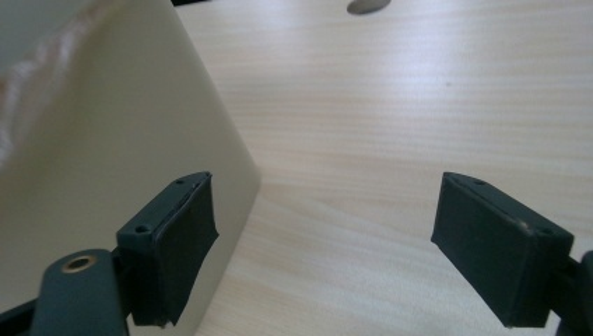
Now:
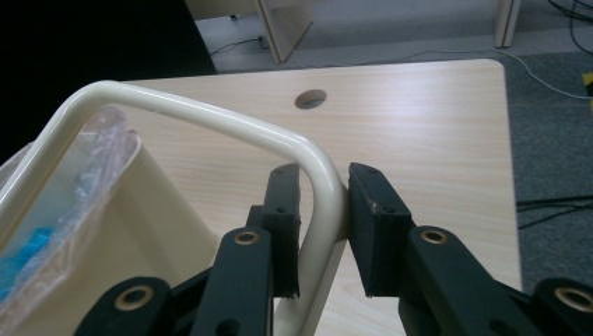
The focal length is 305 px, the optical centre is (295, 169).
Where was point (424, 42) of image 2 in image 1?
out of view
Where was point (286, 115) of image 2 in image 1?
[337, 23]
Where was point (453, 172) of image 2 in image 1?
out of view
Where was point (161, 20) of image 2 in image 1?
out of view
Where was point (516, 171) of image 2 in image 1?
hidden
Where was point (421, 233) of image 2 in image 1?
on the gripper
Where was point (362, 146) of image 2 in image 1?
[463, 45]
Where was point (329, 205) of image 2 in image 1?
moved
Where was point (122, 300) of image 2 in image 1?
on the gripper
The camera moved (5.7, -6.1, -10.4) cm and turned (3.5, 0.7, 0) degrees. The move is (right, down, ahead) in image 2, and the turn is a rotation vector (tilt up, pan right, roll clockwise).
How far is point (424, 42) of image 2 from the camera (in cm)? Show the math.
Match in image 1: out of view, so can't triangulate
Depth ~ 166.5 cm
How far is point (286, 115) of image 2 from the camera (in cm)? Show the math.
Match in image 1: (337, 23)
Lens distortion: small
With the camera's turn undone = (337, 23) rotated by (-3.5, -0.7, 0) degrees = (332, 45)
Disparity in y = 45 - 115 = -70 px
Pixels from centre = 45 - 169 = -124 px
Depth = (focal length * move down - pixels from centre * move ahead) / disparity = (305 * (-6.1) - (-124) * (-10.4)) / (-70) = (-1860.5 - 1289.6) / (-70) = -3150.1 / (-70) = 45.0 cm
